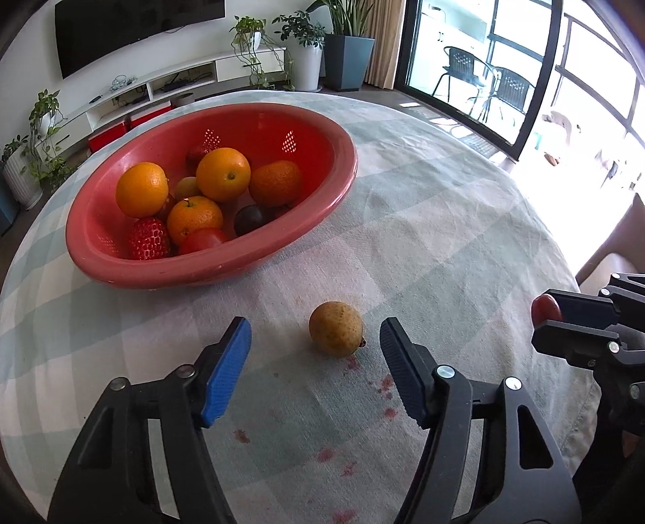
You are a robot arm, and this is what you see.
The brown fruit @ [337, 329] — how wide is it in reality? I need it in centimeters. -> It measures about 2.5 cm.
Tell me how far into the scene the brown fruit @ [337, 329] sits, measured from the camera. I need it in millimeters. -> It's about 107 mm away.
